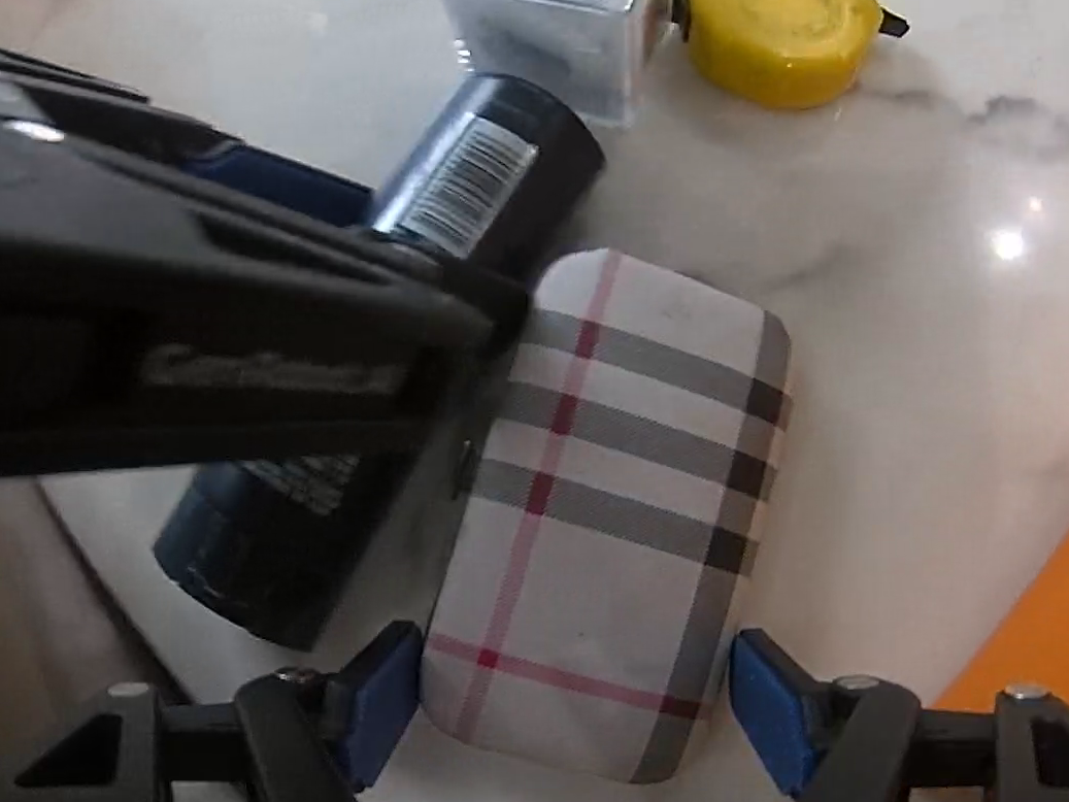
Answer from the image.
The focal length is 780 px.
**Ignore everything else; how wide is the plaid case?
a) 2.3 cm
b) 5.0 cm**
b

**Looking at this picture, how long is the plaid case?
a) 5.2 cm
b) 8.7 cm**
b

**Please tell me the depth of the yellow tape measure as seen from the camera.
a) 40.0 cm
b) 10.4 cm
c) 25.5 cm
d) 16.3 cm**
d

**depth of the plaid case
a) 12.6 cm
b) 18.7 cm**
a

